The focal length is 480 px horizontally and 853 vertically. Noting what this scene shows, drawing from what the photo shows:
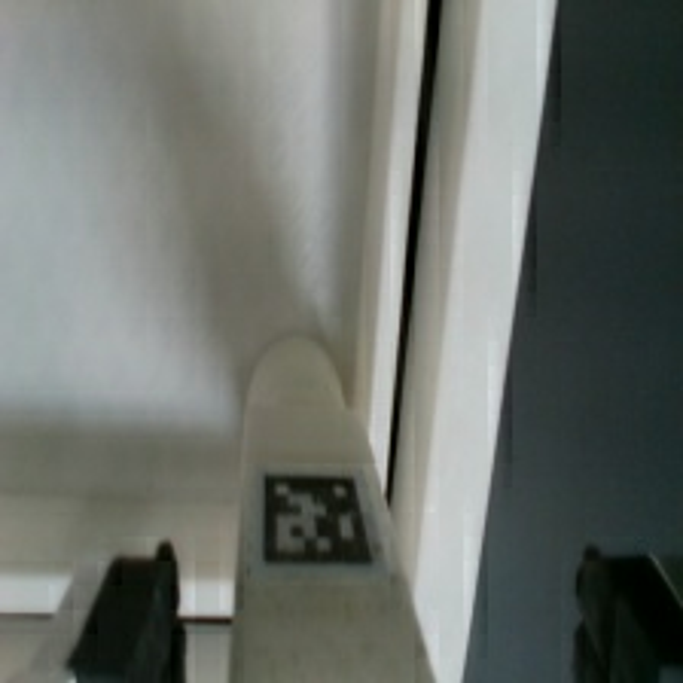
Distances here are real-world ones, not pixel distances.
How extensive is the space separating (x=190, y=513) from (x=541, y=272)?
0.124m

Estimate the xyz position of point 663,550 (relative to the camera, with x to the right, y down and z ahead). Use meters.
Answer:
(0.131, 0.050, 0.200)

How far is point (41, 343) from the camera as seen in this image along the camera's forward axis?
135 mm

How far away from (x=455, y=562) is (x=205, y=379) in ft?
0.266

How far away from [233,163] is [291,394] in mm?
40

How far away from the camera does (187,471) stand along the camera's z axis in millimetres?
148

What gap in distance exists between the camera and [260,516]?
90mm

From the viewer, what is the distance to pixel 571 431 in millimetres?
181

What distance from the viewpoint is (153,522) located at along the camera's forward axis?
0.143 m

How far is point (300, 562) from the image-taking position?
0.270ft

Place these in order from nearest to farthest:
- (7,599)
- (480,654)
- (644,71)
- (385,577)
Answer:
1. (385,577)
2. (7,599)
3. (644,71)
4. (480,654)

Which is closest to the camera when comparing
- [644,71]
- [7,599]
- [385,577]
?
[385,577]

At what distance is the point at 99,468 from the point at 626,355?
0.594 feet

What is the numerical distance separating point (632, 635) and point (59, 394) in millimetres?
142

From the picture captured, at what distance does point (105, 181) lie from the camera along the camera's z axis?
0.130m

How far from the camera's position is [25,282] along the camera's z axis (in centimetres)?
13.1

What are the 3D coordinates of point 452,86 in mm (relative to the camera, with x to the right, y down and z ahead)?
(28, -37, 128)

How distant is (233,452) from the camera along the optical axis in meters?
0.150

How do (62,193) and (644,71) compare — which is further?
(644,71)

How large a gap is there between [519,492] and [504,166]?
0.084 m

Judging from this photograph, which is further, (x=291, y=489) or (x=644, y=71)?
(x=644, y=71)

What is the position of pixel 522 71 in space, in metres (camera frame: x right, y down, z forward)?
(0.045, -0.038, 0.123)
